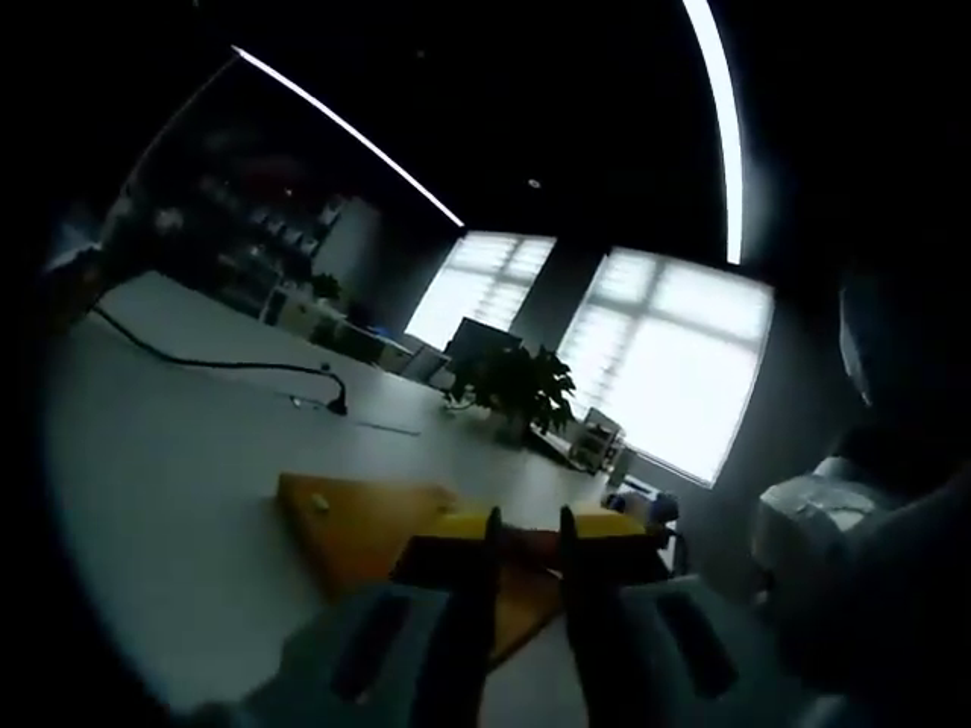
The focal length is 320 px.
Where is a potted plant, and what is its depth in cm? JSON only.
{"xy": [524, 387], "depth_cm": 116.6}
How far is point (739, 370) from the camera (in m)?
2.278
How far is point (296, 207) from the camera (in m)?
3.500
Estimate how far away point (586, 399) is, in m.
2.959
